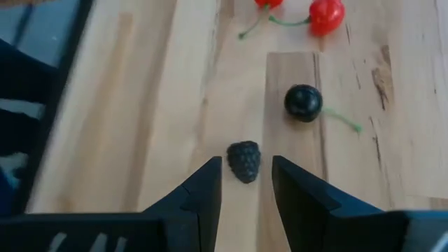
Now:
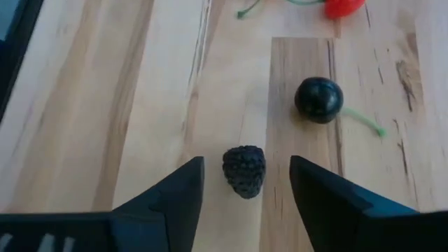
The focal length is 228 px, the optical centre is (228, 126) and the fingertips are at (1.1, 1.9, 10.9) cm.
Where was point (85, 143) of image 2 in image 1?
[118, 143]
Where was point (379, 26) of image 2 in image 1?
[357, 40]
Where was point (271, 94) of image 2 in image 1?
[267, 99]
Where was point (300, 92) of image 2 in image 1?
[287, 97]
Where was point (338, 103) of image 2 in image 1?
[318, 105]
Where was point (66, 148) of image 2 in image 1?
[103, 147]
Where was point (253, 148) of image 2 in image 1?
[250, 143]
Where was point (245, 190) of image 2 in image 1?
[244, 177]
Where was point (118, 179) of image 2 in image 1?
[145, 172]
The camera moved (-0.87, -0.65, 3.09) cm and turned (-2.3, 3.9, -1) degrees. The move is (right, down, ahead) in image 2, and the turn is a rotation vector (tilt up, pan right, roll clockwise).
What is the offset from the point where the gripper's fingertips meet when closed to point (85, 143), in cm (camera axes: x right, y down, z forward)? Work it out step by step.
In image 1: (118, 143)
Lens distortion: small, but the point shifts too little to triangulate reliably
Estimated depth: about 14.3 cm
Right of the camera = (x - centre x) * depth / focal length = (85 - 228) * 14.3 / 228 = -9.0 cm
Down from the camera = (y - centre y) * depth / focal length = (143 - 126) * 14.3 / 228 = 1.1 cm
From the fingertips = (right, down, depth) - fingertips = (-9.0, 1.1, 14.3) - (1.1, 1.9, 10.9) = (-10.1, -0.8, 3.4) cm
Is that point where the fingertips would close? no
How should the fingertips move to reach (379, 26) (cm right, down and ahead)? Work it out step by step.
In image 1: (357, 40)
Lens distortion: small
Corrected for the turn = (357, 40) rotated by (2.3, -3.9, 1) degrees = (341, 35)
Parallax in x = 341 - 379 = -38 px
Pixels from centre = 341 - 228 = 113 px
Depth = (focal length * move right - pixels from centre * move ahead) / parallax = (228 * (-0.87) - 113 * 3.09) / (-38) = (-198.36 - 349.17) / (-38) = -547.53 / (-38) = 14.4 cm
Right of the camera = (x - centre x) * depth / focal length = (379 - 228) * 14.4 / 228 = 9.5 cm
Down from the camera = (y - centre y) * depth / focal length = (26 - 126) * 14.4 / 228 = -6.3 cm
From the fingertips = (right, down, depth) - fingertips = (9.5, -6.3, 14.4) - (1.1, 1.9, 10.9) = (8.4, -8.2, 3.5) cm
Is that point where the fingertips would close? no
